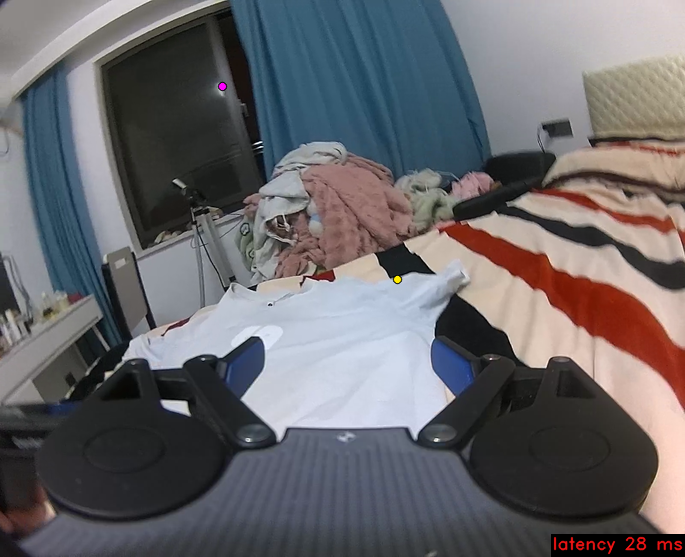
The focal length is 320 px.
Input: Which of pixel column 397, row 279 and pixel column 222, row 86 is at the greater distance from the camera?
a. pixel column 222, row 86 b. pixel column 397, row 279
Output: a.
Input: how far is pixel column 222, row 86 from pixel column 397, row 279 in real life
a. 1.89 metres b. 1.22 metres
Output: a.
